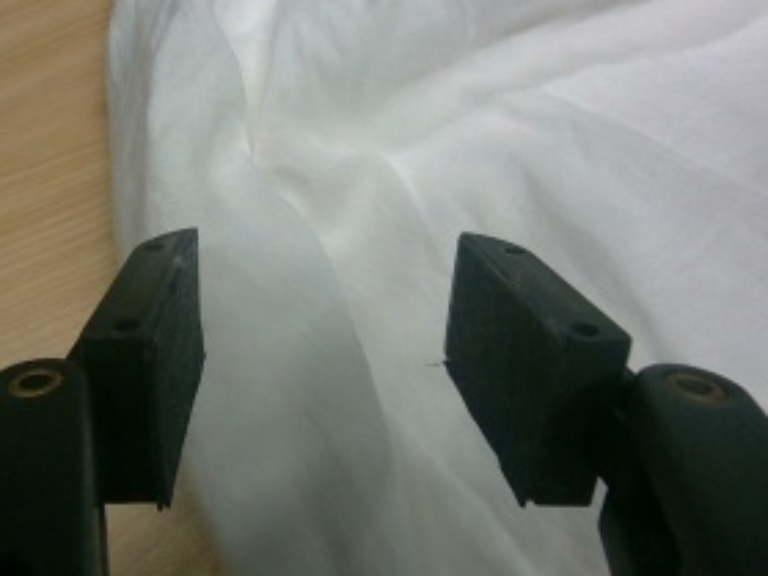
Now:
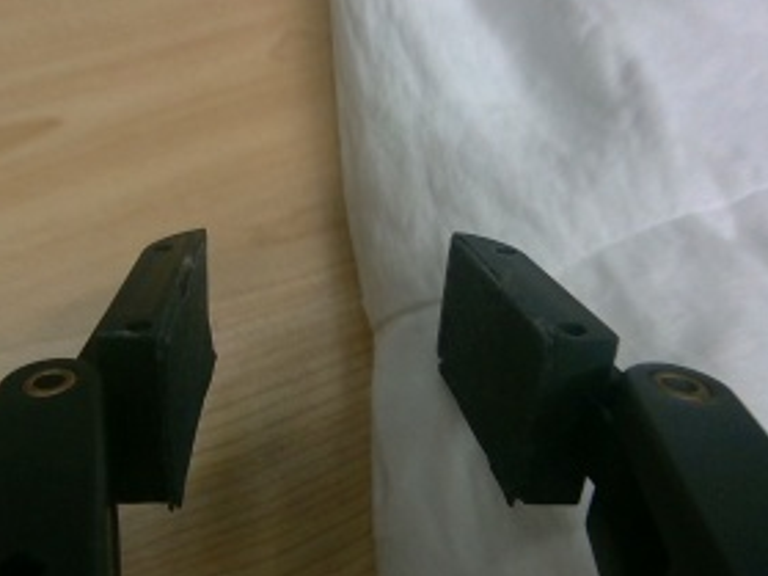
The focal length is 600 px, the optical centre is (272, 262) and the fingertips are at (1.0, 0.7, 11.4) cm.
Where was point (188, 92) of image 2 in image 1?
[53, 23]
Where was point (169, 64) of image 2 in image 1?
[39, 7]
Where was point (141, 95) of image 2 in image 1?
[19, 30]
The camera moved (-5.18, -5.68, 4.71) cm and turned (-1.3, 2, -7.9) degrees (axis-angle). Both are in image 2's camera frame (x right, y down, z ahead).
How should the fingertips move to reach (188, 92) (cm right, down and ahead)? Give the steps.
Same point in image 1: (53, 23)
Lens distortion: small
With the camera's turn undone = (53, 23) rotated by (1.3, -2, 7.9) degrees = (64, -26)
Shift in x = 64 - 188 = -124 px
Pixels from centre = 64 - 272 = -208 px
Depth = (focal length * move right - pixels from centre * move ahead) / shift = (600 * (-5.18) - (-208) * 4.71) / (-124) = (-3108 - (-979.68)) / (-124) = -2128.32 / (-124) = 17.2 cm
Right of the camera = (x - centre x) * depth / focal length = (188 - 272) * 17.2 / 600 = -2.4 cm
Down from the camera = (y - centre y) * depth / focal length = (92 - 262) * 17.2 / 600 = -4.9 cm
From the fingertips = (right, down, depth) - fingertips = (-2.4, -4.9, 17.2) - (1.0, 0.7, 11.4) = (-3.4, -5.6, 5.8) cm
Would the fingertips close on that exact spot? no
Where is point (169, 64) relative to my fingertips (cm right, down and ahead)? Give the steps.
Same point in image 1: (39, 7)
Lens distortion: small
With the camera's turn undone = (39, 7) rotated by (1.3, -2, 7.9) degrees = (51, -45)
Shift in x = 51 - 169 = -118 px
Pixels from centre = 51 - 272 = -221 px
Depth = (focal length * move right - pixels from centre * move ahead) / shift = (600 * (-5.18) - (-221) * 4.71) / (-118) = (-3108 - (-1040.91)) / (-118) = -2067.09 / (-118) = 17.5 cm
Right of the camera = (x - centre x) * depth / focal length = (169 - 272) * 17.5 / 600 = -3.0 cm
Down from the camera = (y - centre y) * depth / focal length = (64 - 262) * 17.5 / 600 = -5.8 cm
From the fingertips = (right, down, depth) - fingertips = (-3.0, -5.8, 17.5) - (1.0, 0.7, 11.4) = (-4.0, -6.5, 6.1) cm
Would the fingertips close on that exact spot? no
